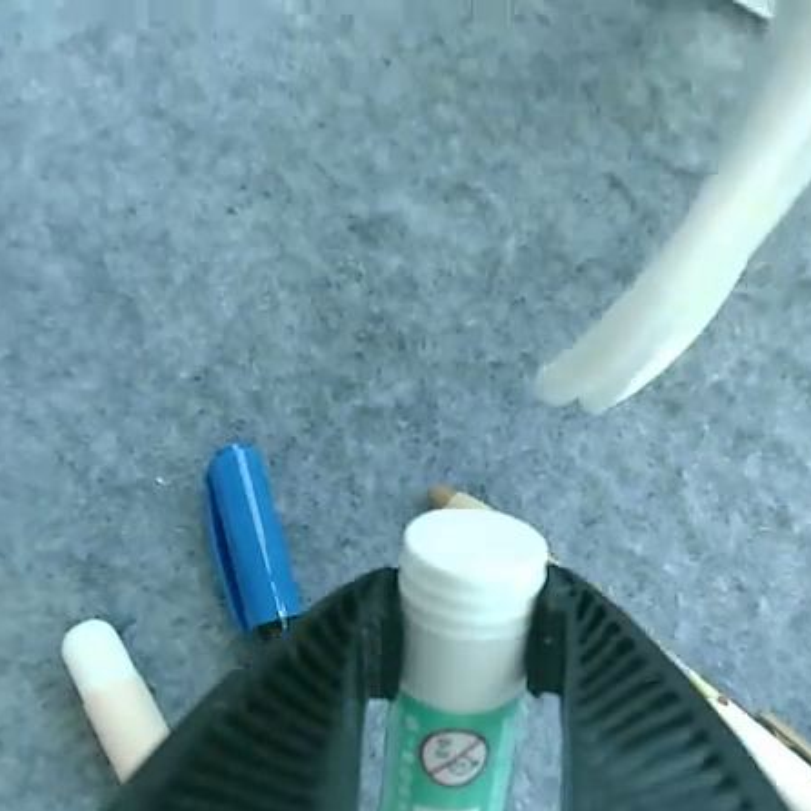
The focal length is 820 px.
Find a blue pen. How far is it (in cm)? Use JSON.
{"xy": [251, 535], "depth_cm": 17.6}
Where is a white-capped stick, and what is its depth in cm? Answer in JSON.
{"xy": [471, 548], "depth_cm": 11.6}
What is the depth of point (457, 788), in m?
0.12
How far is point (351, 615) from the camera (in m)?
0.11
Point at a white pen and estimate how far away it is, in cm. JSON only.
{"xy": [110, 691], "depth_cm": 16.7}
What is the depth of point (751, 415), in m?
0.20
